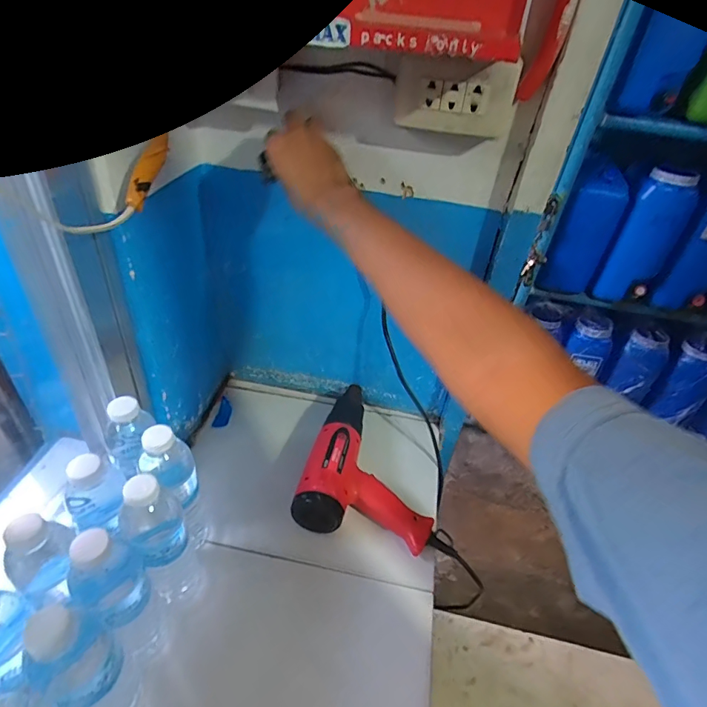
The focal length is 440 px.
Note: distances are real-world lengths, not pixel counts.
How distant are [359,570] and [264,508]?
16.5cm

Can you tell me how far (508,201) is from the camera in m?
0.55

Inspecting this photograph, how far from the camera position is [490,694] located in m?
1.20

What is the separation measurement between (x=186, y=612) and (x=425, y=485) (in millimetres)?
370

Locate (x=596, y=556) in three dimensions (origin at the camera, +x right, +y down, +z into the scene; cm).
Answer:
(11.8, 9.8, 21.3)

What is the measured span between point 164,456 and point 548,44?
1.891 ft

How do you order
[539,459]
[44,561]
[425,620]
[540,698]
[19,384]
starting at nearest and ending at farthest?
[539,459] < [44,561] < [425,620] < [19,384] < [540,698]

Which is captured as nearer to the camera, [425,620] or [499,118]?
[499,118]

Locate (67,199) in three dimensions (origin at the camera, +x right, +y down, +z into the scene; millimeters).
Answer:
(-259, -139, 398)

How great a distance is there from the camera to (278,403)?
0.81m

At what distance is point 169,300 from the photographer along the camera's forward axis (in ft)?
1.93

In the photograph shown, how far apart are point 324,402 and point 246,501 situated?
0.22 metres

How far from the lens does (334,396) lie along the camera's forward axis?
824mm

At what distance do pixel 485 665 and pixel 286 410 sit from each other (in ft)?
3.36

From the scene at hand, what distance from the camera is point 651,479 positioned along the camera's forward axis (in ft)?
0.64

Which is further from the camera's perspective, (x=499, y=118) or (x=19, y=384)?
(x=19, y=384)

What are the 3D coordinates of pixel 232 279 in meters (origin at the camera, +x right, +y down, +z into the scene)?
(-0.197, -0.120, 0.715)

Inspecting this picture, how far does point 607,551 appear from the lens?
207 millimetres

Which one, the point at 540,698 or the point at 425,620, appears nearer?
the point at 425,620

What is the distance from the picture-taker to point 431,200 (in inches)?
22.46

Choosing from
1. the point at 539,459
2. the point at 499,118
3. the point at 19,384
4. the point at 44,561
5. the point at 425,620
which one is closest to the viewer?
the point at 539,459

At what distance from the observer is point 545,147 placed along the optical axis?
481 millimetres

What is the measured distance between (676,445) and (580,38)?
41.5 centimetres
